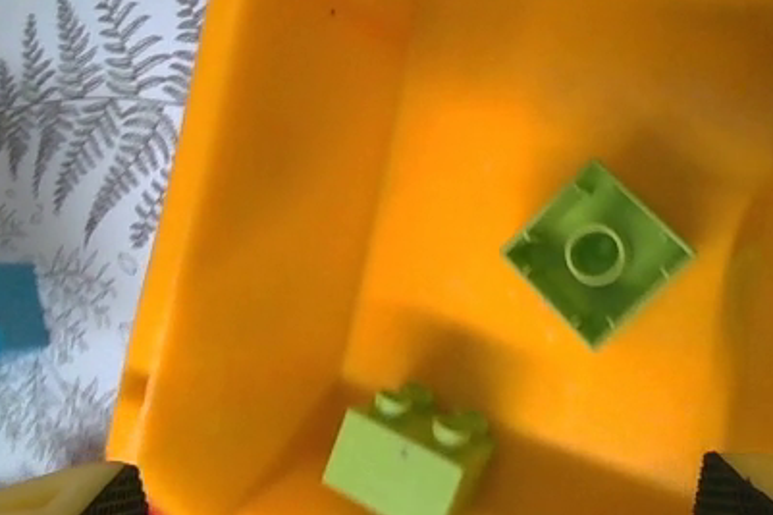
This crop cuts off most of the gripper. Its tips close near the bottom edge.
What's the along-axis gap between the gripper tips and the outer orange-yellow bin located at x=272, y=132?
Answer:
Close to 86 millimeters.
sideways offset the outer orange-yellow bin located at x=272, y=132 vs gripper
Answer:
Roughly 31 millimeters left for the outer orange-yellow bin located at x=272, y=132.
